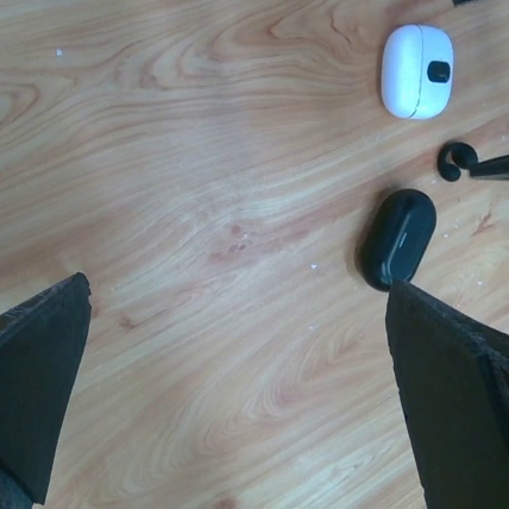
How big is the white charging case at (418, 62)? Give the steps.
Actual span ≈ 5.2 cm
Endpoints: (418, 25), (418, 118)
Span in pixels = 118 − 25 = 93 px
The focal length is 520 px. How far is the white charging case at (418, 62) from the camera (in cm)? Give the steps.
Distance = focal length × actual span ÷ span in pixels = 520 × 5.2 ÷ 93 = 29.1 cm
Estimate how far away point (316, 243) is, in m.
0.315
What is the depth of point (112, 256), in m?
0.266
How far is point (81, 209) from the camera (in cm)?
25.5
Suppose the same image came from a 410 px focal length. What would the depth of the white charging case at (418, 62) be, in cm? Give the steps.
Distance = focal length × actual span ÷ span in pixels = 410 × 5.2 ÷ 93 = 22.9 cm
